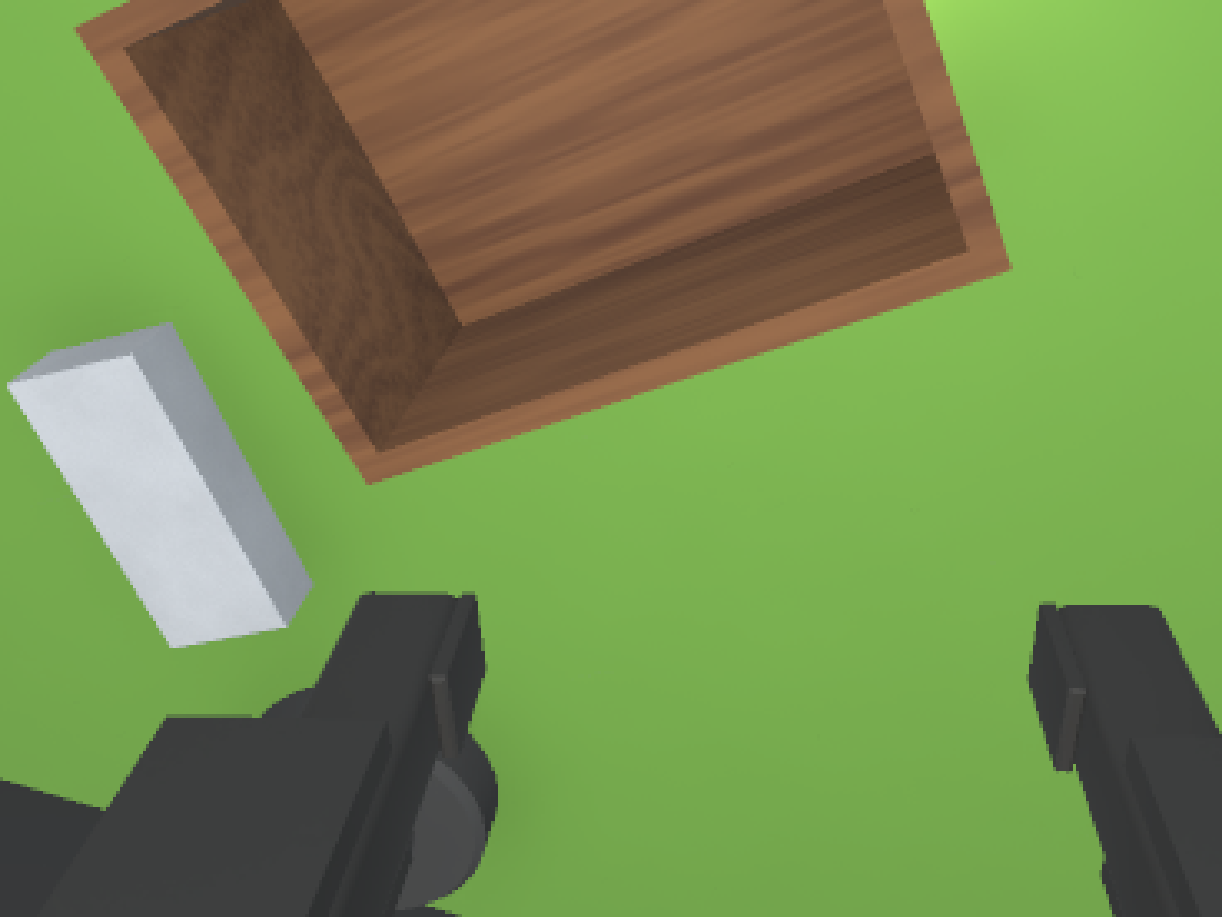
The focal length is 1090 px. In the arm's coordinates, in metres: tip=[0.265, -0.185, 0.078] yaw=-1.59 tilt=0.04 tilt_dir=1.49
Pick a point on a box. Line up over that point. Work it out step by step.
Box: at (164, 483)
Where the gripper would land: (776, 327)
Offset right in the image ≈ -0.173 m
Offset up in the image ≈ -0.077 m
Image right, in the arm's axes = (cos(yaw), sin(yaw)) = (cos(-1.59), sin(-1.59)) = (-0.019, -1.000)
Image up, in the arm's axes = (-sin(yaw), cos(yaw)) = (1.000, -0.019)
Move = offset right × image right + offset up × image up = -0.173 × (-0.019, -1.000) + (-0.077) × (1.000, -0.019) = (-0.074, 0.174) m
Goal = tip + move = (0.265, -0.185) + (-0.074, 0.174) = (0.191, -0.011) m
Distance to move = √((-0.074)² + 0.174²) = 0.189 m
Lined up to begin with (within 0.02 m)? 0.189 ≥ 0.02, so no
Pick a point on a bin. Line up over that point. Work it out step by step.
Bin: at (572, 101)
Where the gripper would land: (776, 327)
Offset right in the image ≈ -0.053 m
Offset up in the image ≈ 0.029 m
Image right, in the arm's axes = (cos(yaw), sin(yaw)) = (cos(-1.59), sin(-1.59)) = (-0.019, -1.000)
Image up, in the arm's axes = (-sin(yaw), cos(yaw)) = (1.000, -0.019)
Move = offset right × image right + offset up × image up = -0.053 × (-0.019, -1.000) + 0.029 × (1.000, -0.019) = (0.030, 0.052) m
Goal = tip + move = (0.265, -0.185) + (0.030, 0.052) = (0.295, -0.133) m
Distance to move = √(0.030² + 0.052²) = 0.060 m
Lined up to begin with (within 0.02 m)? 0.060 ≥ 0.02, so no
